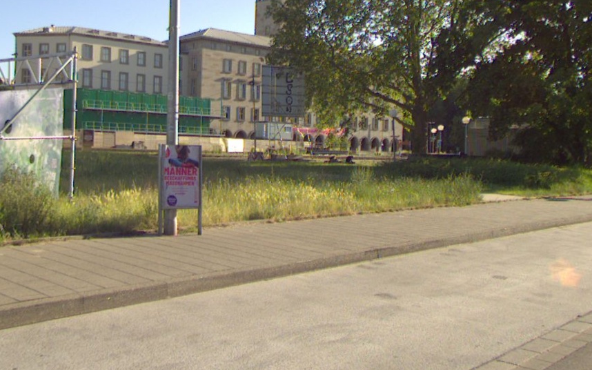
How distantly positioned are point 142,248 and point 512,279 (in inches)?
177

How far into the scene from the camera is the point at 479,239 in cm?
1216

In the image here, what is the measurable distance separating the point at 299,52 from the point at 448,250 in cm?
4161

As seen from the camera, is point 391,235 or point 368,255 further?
point 391,235

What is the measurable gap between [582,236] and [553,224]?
5.39ft

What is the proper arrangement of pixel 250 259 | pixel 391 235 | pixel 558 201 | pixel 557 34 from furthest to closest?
pixel 557 34
pixel 558 201
pixel 391 235
pixel 250 259

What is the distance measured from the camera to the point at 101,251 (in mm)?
7634

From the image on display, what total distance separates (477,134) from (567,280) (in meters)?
57.6

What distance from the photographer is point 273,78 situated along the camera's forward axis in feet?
164

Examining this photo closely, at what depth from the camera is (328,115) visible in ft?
169

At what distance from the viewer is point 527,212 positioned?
1639 centimetres

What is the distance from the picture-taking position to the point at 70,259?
708cm

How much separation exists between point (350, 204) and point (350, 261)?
502 centimetres

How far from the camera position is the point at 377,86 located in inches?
1952

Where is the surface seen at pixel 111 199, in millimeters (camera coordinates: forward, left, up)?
(12219, 3382, -264)

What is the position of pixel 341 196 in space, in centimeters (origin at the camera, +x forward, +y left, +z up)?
(1457, -89, -22)

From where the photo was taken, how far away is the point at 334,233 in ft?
34.6

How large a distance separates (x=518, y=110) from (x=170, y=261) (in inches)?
1270

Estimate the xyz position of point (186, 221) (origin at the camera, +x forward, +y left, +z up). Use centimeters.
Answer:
(1033, 168, -53)

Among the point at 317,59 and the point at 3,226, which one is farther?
the point at 317,59

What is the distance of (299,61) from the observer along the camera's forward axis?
49.3 meters

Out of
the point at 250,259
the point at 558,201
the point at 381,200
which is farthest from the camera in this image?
the point at 558,201

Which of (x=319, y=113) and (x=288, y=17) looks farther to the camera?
(x=319, y=113)
